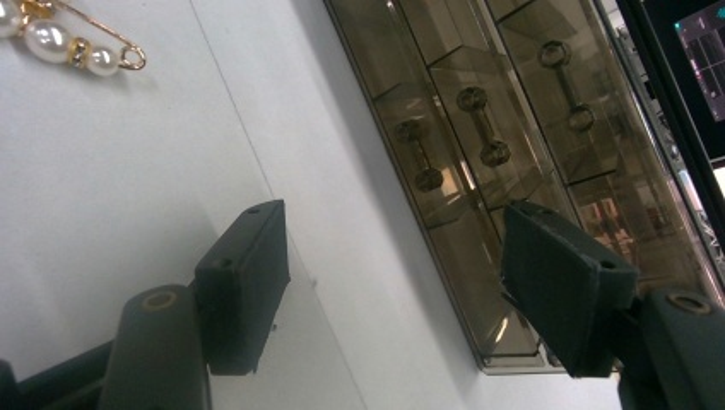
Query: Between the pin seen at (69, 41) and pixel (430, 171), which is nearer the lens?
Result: The pin seen at (69, 41)
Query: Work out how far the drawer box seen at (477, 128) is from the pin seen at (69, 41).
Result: Around 0.141 m
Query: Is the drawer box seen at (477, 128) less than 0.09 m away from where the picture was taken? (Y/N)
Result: N
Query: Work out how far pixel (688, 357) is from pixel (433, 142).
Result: Around 0.135 m
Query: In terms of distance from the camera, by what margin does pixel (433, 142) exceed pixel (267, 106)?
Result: Around 0.033 m
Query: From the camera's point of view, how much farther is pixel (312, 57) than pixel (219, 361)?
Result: Around 0.100 m
